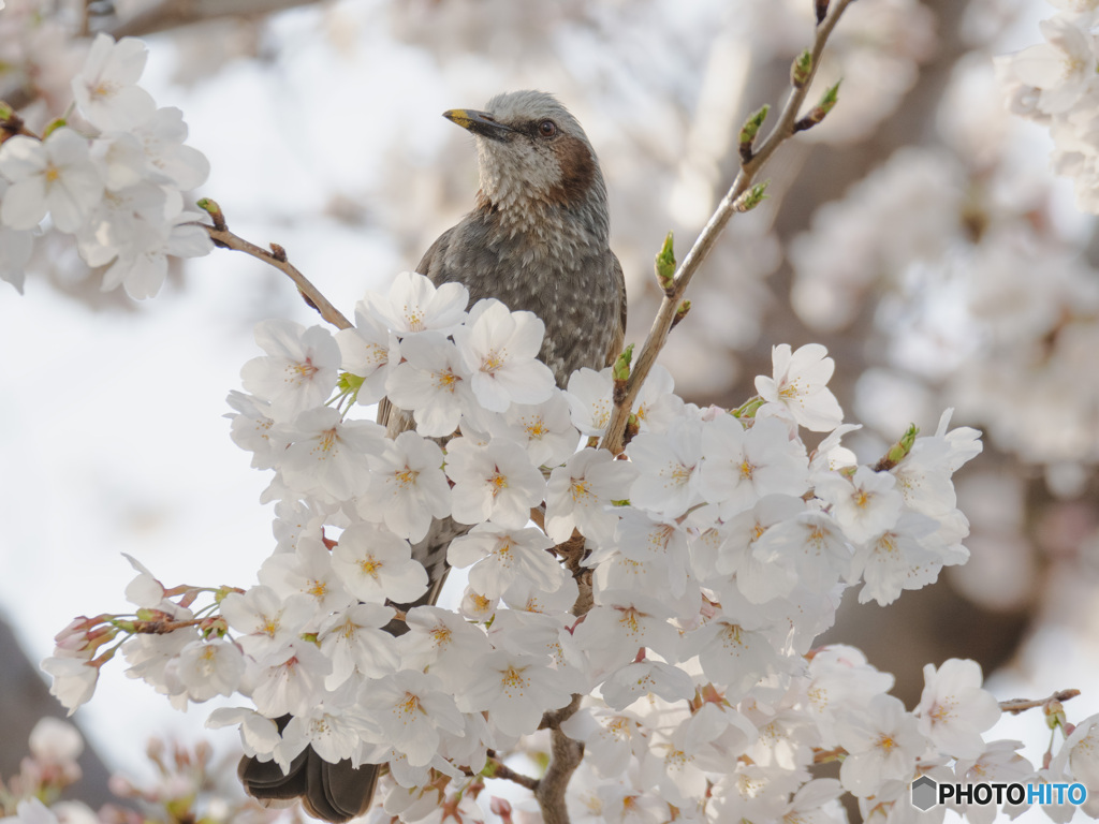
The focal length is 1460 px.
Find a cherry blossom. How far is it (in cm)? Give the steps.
Location: (503, 356)
Opposite edges: (481, 302), (524, 402)
Size in pixels = √((524 − 481)² + (402 − 302)²) = 109 px
True size ≈ 3.3 cm
Distance from the camera = focal length × true size / size in pixels = 1460 × 3.3 / 109 = 44.2 cm
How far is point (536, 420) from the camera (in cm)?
44.0
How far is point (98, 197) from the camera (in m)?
0.40
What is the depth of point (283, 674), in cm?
44.0
